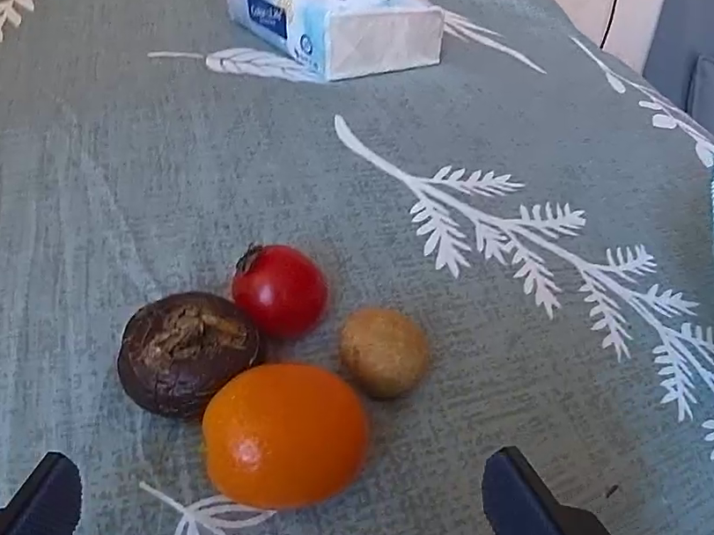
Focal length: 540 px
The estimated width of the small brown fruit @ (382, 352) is 0.027 m.
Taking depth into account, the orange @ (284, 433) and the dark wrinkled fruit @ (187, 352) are 0.037 m apart.
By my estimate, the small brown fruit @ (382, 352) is 0.151 m from the camera.
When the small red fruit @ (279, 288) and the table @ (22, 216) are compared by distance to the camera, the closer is the small red fruit.
